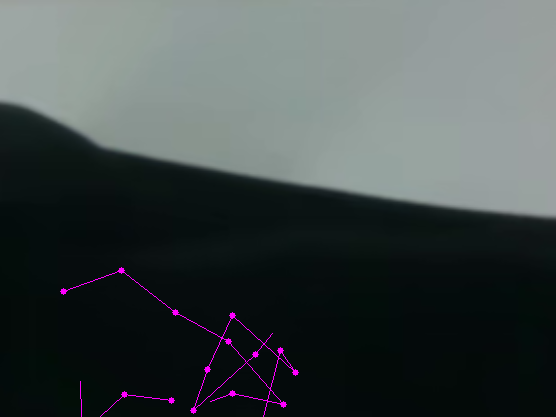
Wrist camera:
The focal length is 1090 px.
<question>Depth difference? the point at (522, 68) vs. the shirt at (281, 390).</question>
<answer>around 8.2 cm</answer>
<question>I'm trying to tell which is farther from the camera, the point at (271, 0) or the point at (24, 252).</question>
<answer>the point at (271, 0)</answer>
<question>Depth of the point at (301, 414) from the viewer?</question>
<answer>around 26.2 cm</answer>
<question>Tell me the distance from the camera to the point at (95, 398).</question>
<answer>around 28.8 cm</answer>
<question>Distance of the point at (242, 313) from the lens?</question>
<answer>around 29.1 cm</answer>
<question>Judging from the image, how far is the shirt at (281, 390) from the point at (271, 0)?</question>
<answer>around 21.7 cm</answer>
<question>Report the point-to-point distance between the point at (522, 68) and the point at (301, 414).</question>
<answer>around 14.6 cm</answer>
